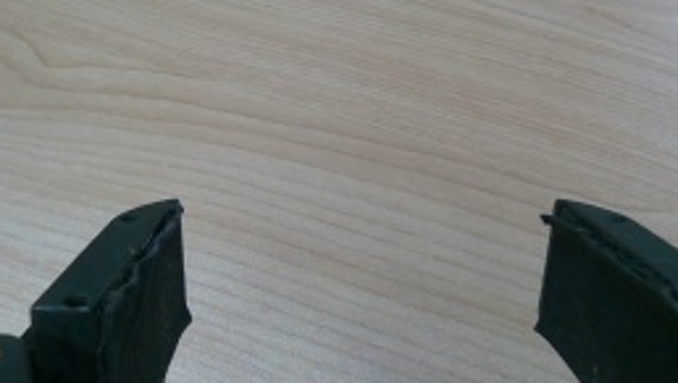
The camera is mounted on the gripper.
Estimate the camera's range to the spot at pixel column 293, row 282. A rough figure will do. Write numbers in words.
Sixteen centimetres

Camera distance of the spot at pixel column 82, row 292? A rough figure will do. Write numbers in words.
Seven centimetres

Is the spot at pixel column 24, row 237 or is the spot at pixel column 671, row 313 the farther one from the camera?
The spot at pixel column 24, row 237

